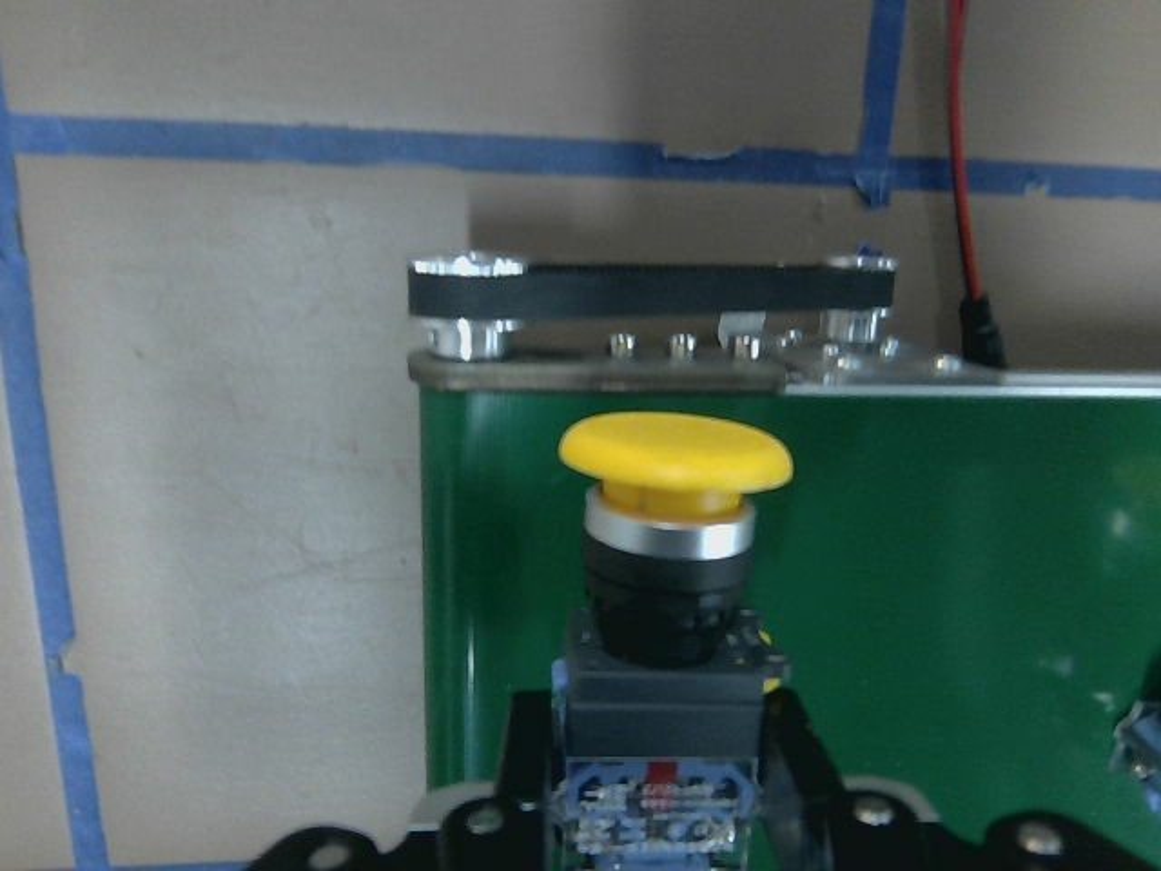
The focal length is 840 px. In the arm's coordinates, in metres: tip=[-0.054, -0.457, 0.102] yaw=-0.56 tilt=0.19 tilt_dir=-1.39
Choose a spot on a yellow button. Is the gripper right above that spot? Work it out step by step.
Yellow button: at (663, 463)
Going straight down, the gripper lands at: (650, 740)
Offset right in the image ≈ 0.001 m
Offset up in the image ≈ 0.057 m
Image right, in the arm's axes = (cos(yaw), sin(yaw)) = (cos(-0.56), sin(-0.56)) = (0.847, -0.531)
Image up, in the arm's axes = (-sin(yaw), cos(yaw)) = (0.531, 0.847)
Move = offset right · image right + offset up · image up = 0.001 · (0.847, -0.531) + 0.057 · (0.531, 0.847) = (0.031, 0.048) m
Goal = tip + move = (-0.054, -0.457) + (0.031, 0.048) = (-0.023, -0.409) m
Length of the move = √(0.031² + 0.048²) = 0.057 m
Lined up (within 0.02 m)? 0.057 ≥ 0.02, so no
